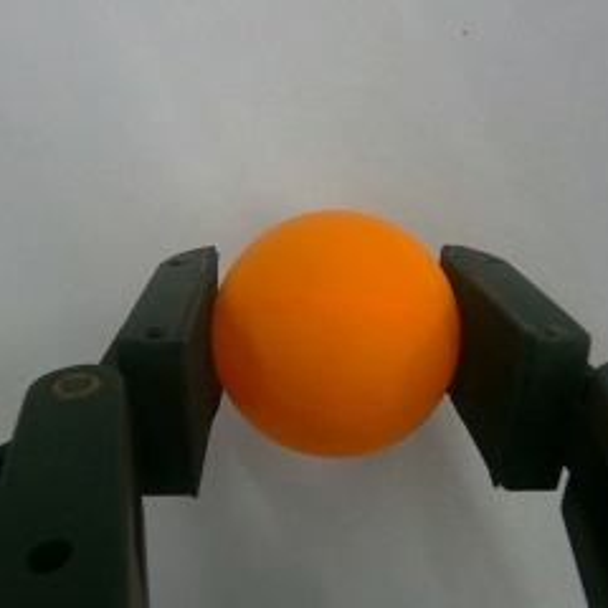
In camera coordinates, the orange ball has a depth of 8.7 centimetres.
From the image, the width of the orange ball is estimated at 4.2 centimetres.
